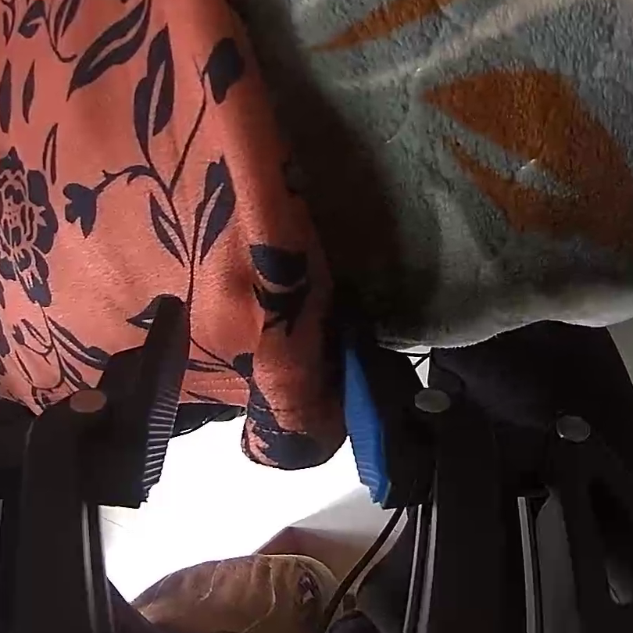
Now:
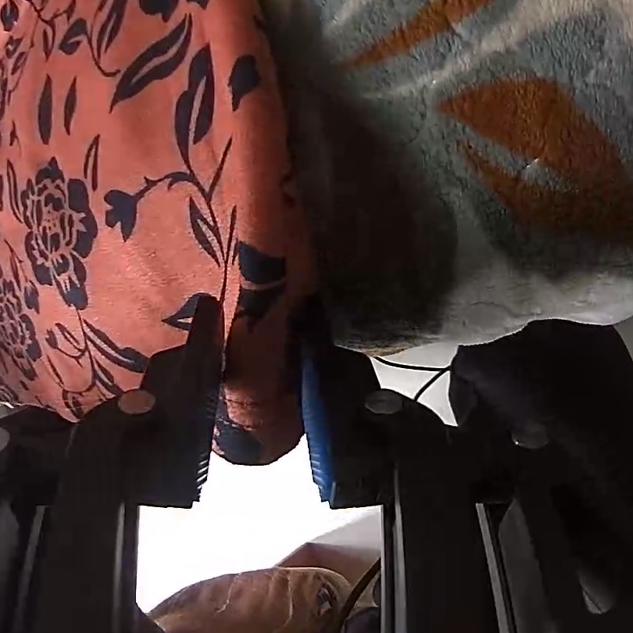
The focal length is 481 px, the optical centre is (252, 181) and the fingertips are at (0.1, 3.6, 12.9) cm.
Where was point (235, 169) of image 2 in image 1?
[201, 162]
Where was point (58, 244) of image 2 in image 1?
[19, 239]
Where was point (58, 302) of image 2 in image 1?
[22, 297]
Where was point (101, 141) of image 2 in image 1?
[59, 131]
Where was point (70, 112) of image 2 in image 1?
[29, 99]
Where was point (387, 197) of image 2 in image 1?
[362, 197]
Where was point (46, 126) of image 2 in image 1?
[6, 113]
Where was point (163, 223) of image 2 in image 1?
[124, 219]
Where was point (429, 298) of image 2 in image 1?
[407, 302]
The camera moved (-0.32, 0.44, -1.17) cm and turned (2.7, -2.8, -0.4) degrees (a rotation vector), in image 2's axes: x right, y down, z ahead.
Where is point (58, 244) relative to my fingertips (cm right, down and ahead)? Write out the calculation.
In image 1: (19, 239)
Lens distortion: large, but it mostly cancels out here
Without the rotation = (19, 239) rotated by (-2.7, 2.8, 0.4) degrees = (45, 259)
Disparity in y = 259 - 244 = 15 px
Pixels from centre = 259 - 181 = 78 px
Depth = (focal length · move down - pixels from centre · move ahead) / disparity = (481 · 0.44 - 78 · (-1.17)) / 15 = (211.64 - (-91.26)) / 15 = 302.9 / 15 = 20.2 cm
Right of the camera ≈ -8.7 cm
Down from the camera ≈ 2.9 cm
From the fingertips = (right, down, depth) - fingertips = (-8.7, 2.9, 20.2) - (0.1, 3.6, 12.9) = (-8.8, -0.7, 7.3) cm
Between the fingers? no
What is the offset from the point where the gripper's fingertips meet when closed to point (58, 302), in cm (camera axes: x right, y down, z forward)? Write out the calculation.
In image 1: (22, 297)
Lens distortion: too large to triangulate
Depth by eye ≈ 21.9 cm
Right of the camera ≈ -9.6 cm
Down from the camera ≈ 6.0 cm
From the fingertips = (right, down, depth) - fingertips = (-9.6, 6.0, 21.9) - (0.1, 3.6, 12.9) = (-9.7, 2.4, 9.0) cm
Between the fingers? no
